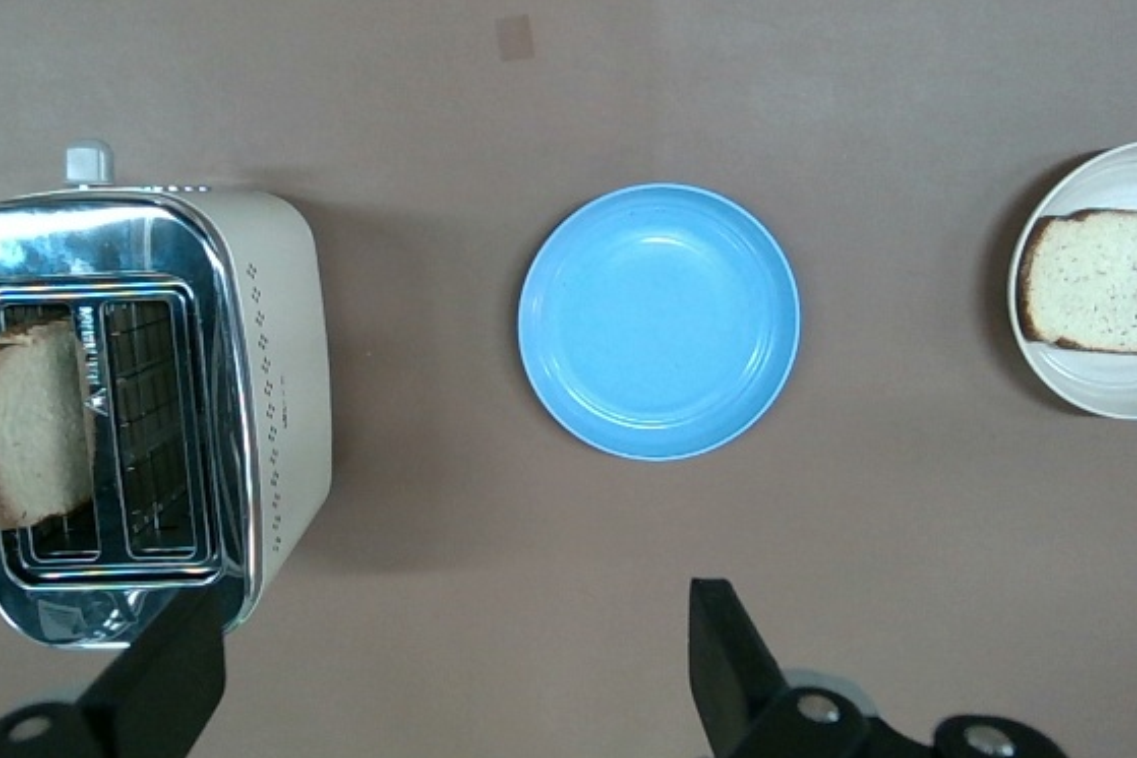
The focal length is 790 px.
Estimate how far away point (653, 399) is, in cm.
58.0
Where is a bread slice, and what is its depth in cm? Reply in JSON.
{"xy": [19, 437], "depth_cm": 38.4}
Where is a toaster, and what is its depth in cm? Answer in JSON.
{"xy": [186, 285], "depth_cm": 39.7}
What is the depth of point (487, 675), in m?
0.623
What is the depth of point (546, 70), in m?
0.558
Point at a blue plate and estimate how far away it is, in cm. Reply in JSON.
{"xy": [660, 291], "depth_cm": 56.9}
